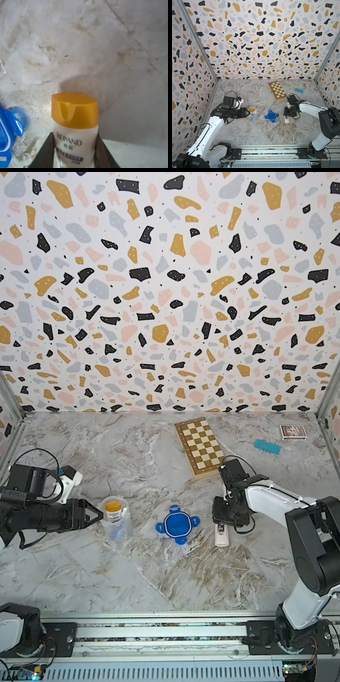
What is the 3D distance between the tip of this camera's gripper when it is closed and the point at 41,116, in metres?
0.043

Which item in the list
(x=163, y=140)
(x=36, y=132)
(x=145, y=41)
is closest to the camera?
(x=145, y=41)

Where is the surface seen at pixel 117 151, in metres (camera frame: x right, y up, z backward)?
(0.033, -0.065, -0.102)

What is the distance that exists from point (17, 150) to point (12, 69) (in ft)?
0.375

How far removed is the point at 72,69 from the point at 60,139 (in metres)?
0.054

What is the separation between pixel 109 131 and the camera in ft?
0.315

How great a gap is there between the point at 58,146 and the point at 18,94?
0.229ft

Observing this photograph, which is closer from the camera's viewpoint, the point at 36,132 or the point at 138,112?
the point at 138,112

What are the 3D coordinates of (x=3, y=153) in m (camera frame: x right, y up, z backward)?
(-0.122, -0.098, -0.130)

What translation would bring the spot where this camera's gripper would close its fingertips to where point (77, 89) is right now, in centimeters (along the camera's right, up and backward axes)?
(0.3, 4.5, 0.7)

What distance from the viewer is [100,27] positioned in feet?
0.233

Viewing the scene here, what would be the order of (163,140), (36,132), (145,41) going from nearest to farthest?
(145,41) → (163,140) → (36,132)

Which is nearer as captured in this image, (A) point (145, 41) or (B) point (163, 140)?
(A) point (145, 41)

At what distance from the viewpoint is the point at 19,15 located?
75mm

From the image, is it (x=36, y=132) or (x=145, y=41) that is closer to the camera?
(x=145, y=41)

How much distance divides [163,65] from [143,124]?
0.155 feet

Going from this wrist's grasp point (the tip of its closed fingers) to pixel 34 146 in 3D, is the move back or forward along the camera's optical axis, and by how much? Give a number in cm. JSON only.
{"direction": "forward", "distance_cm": 2.5}

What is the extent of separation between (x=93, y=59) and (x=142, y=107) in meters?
0.055

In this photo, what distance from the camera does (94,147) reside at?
0.080m

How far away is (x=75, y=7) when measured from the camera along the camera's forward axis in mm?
69

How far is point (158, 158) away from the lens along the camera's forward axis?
0.317 feet

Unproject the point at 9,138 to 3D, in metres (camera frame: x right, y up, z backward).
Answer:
(-0.097, -0.066, -0.113)

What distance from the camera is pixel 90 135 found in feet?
0.230

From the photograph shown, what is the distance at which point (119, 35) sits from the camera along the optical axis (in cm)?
7.1

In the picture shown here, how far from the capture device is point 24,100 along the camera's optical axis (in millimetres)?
101

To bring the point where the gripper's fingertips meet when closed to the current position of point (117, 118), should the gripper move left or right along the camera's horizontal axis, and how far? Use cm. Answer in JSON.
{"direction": "right", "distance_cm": 4.0}

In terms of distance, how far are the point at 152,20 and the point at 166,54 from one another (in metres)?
0.024
